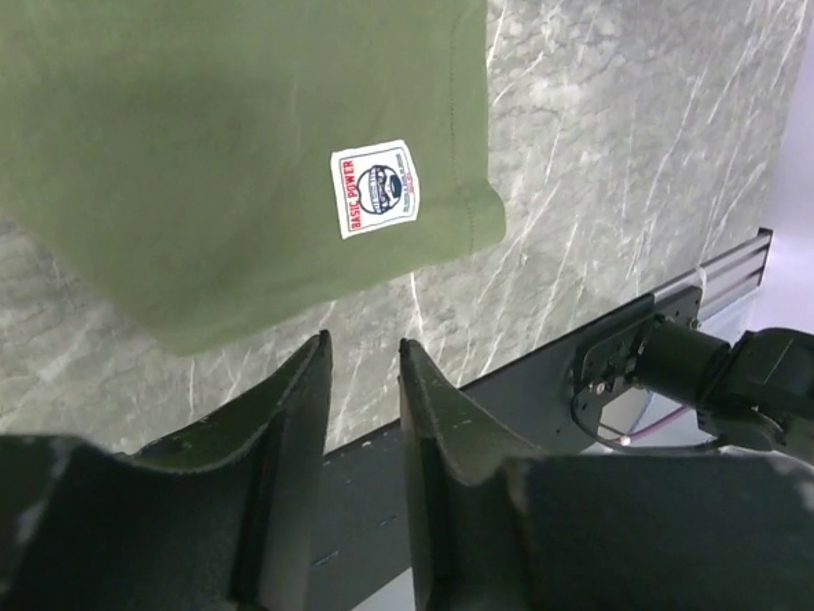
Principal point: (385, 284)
The white label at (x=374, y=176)'s position minus the fingertip position, in camera axes x forward, y right, z down, units of inches: what is it?
(3.9, 0.0, -2.6)
